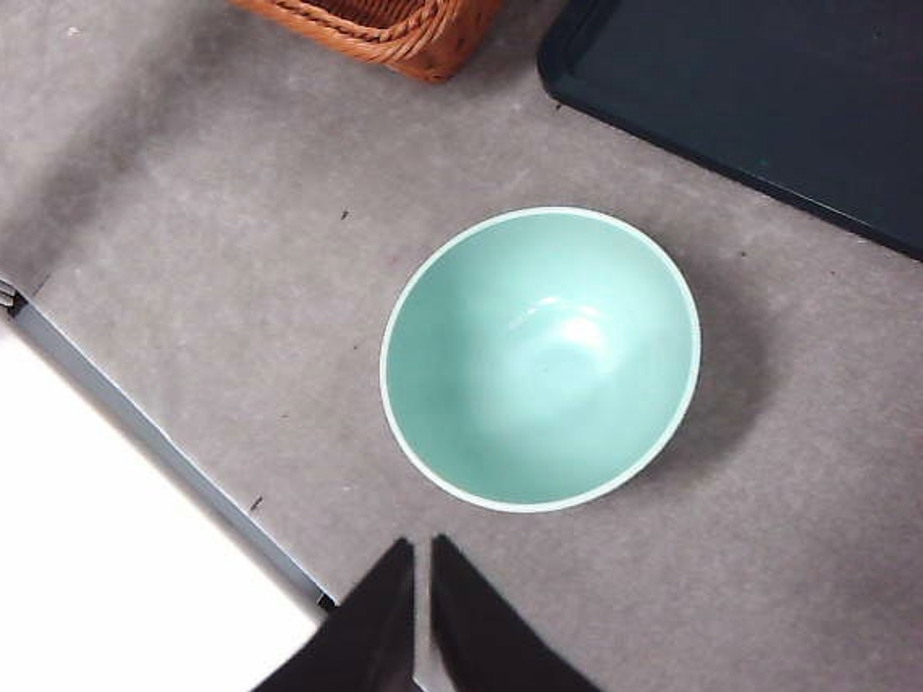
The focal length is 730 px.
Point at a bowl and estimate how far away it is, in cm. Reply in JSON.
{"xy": [543, 359], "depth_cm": 31.7}
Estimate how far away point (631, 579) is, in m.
0.288
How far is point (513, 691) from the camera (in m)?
0.076
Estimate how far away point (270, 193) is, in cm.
41.3
